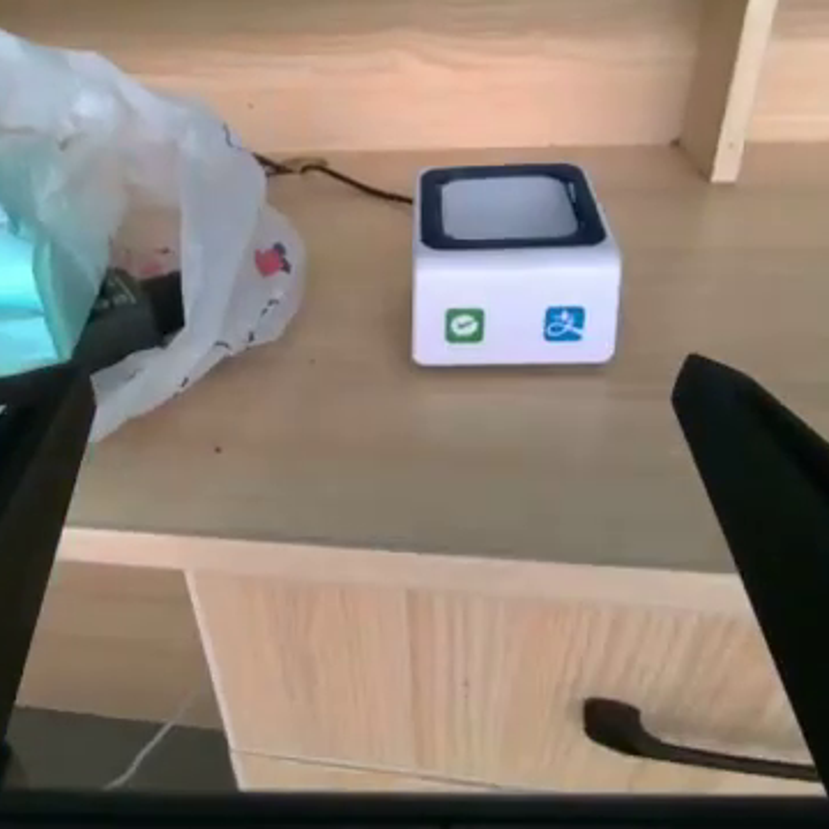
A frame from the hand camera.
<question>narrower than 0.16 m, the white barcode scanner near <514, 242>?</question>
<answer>yes</answer>
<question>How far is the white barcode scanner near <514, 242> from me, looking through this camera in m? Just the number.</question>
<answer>0.354</answer>
